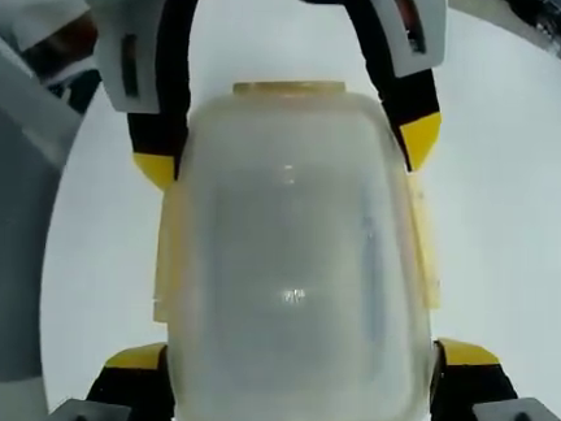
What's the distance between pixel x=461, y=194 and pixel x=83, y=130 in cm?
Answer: Estimated: 37.1cm.
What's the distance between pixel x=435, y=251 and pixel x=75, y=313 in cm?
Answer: Estimated: 28.4cm.
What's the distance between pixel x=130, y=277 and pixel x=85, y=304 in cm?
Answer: Estimated: 5.1cm.
